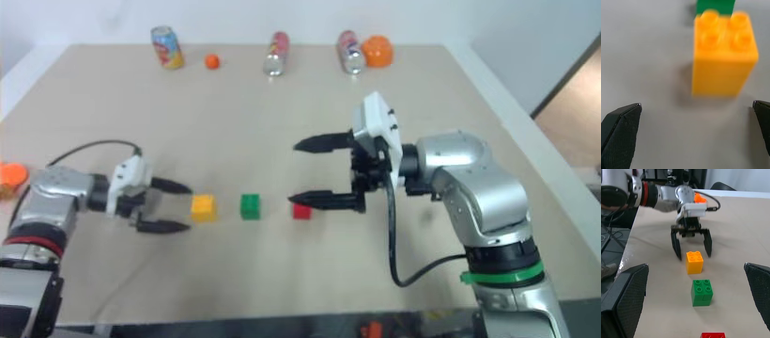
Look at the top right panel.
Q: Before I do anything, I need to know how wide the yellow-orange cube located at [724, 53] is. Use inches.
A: 1.2 inches
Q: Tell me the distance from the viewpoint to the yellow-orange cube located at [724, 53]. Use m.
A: 0.079 metres
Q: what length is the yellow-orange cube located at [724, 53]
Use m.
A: 0.047 metres
